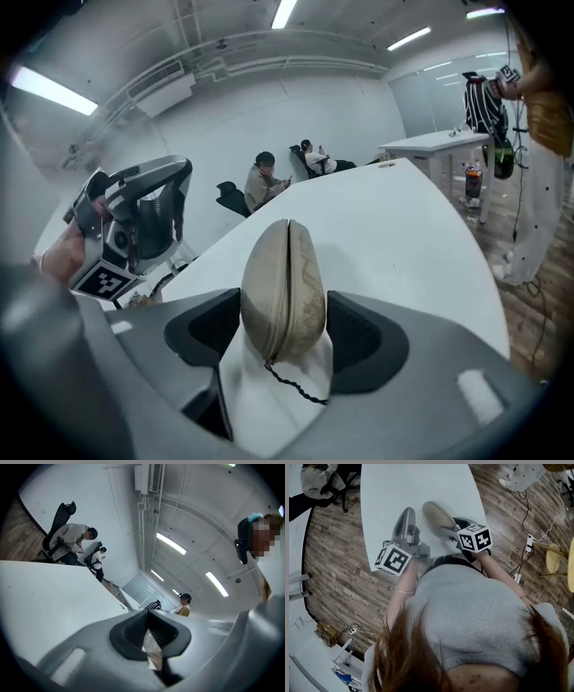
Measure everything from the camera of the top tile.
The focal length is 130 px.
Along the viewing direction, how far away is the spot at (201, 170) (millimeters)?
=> Roughly 2033 mm from the viewpoint.
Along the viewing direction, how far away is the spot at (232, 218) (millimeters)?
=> Roughly 2451 mm from the viewpoint.
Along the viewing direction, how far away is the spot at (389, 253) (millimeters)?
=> Roughly 141 mm from the viewpoint.
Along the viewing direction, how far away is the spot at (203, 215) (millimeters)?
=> Roughly 2251 mm from the viewpoint.
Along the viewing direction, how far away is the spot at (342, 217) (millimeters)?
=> Roughly 263 mm from the viewpoint.
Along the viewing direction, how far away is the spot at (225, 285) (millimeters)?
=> Roughly 220 mm from the viewpoint.
